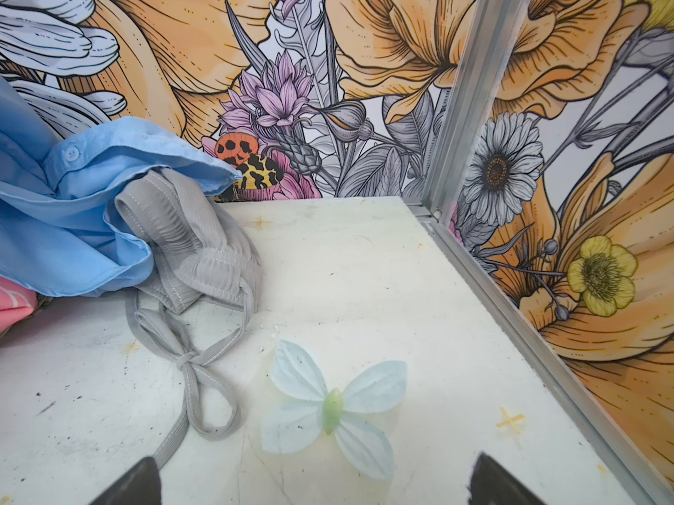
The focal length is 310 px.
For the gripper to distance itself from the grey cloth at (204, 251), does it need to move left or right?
right

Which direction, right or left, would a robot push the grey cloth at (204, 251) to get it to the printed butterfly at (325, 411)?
right

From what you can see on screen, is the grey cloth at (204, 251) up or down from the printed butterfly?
up

